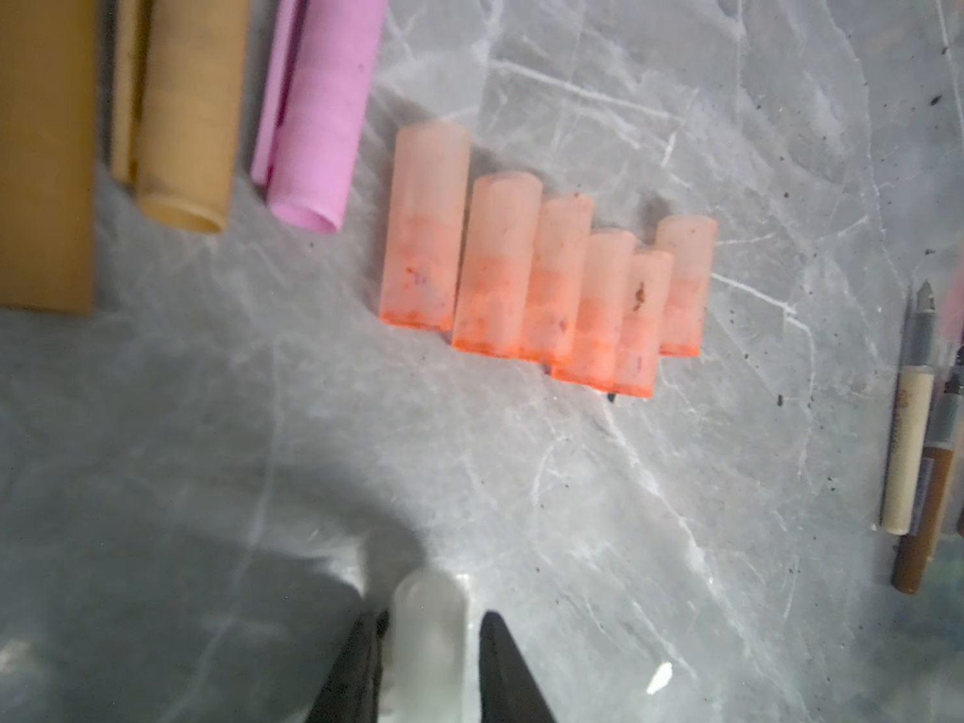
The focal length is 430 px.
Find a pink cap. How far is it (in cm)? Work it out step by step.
Location: (316, 115)
Endpoints: (264, 97), (364, 118)
Span in pixels = √((364 − 264)² + (118 − 97)²) = 102 px
Real span ≈ 1.7 cm
Distance = focal length × real span / span in pixels = 430 × 1.7 / 102 = 7.2 cm
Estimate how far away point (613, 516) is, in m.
0.132
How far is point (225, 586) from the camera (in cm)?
8.2
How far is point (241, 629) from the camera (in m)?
0.084
